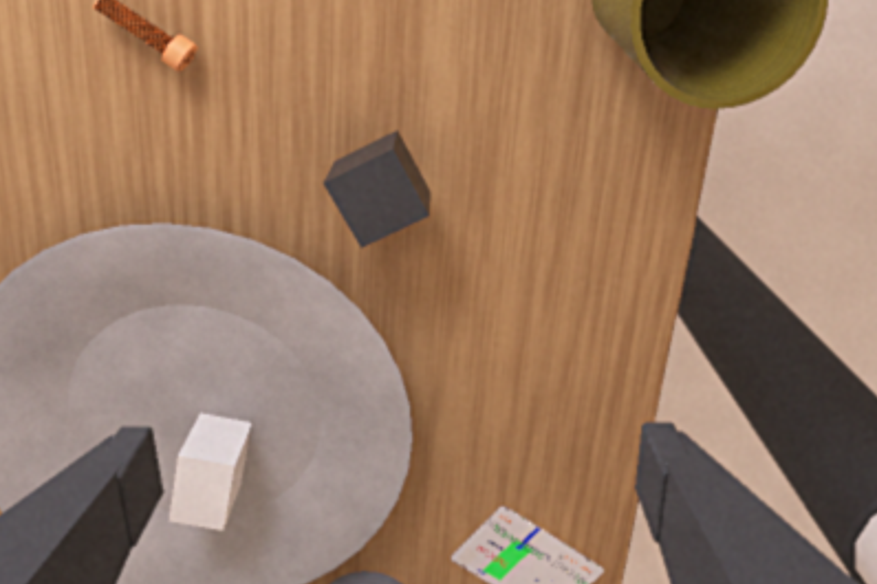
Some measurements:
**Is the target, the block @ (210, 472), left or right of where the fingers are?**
left

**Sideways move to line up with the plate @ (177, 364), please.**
14.2 cm to the left

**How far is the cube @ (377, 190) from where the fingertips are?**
18.9 cm

